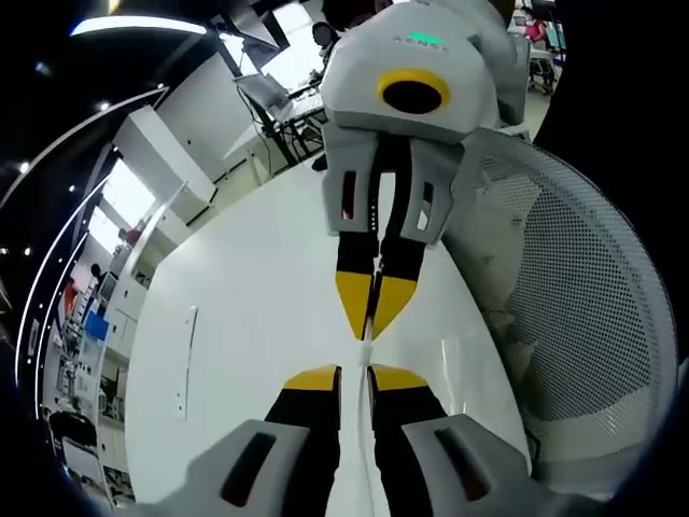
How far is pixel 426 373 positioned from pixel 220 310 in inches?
17.47

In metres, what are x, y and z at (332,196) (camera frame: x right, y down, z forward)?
(-0.011, -0.036, 0.127)

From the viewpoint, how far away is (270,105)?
25.68 inches

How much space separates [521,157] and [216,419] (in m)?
0.59

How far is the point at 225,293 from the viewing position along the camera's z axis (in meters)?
0.47

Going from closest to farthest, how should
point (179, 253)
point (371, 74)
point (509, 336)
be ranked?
point (371, 74) < point (509, 336) < point (179, 253)

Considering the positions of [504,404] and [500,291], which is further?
[500,291]

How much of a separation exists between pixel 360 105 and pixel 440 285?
256 mm

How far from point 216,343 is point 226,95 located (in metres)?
4.77

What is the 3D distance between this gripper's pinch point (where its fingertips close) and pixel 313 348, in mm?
206

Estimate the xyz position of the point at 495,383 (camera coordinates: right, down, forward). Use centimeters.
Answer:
(15.9, 13.6, 18.6)

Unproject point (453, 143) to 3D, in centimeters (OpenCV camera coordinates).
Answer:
(5.6, -6.4, 10.5)

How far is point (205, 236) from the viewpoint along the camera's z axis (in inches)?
29.95

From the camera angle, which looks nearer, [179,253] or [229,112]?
[179,253]

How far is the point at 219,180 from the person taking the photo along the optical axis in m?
4.17

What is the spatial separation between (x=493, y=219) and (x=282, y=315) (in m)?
0.35

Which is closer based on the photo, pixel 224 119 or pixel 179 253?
pixel 179 253

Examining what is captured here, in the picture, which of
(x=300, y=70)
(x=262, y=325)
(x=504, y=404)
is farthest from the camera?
(x=300, y=70)

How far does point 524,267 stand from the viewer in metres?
0.20

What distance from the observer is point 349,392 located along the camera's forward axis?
250 mm

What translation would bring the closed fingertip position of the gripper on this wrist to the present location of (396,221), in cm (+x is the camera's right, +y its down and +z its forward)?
(2.9, -7.3, 0.7)

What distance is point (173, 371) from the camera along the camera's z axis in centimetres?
39.9

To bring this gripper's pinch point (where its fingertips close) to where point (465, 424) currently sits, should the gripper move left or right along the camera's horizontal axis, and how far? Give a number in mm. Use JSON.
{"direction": "right", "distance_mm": 38}

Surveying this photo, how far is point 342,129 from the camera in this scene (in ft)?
0.37

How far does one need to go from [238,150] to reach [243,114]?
2621mm

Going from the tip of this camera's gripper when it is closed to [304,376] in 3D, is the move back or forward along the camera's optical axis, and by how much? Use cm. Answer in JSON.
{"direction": "back", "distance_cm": 3.2}

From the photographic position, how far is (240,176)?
3.58m
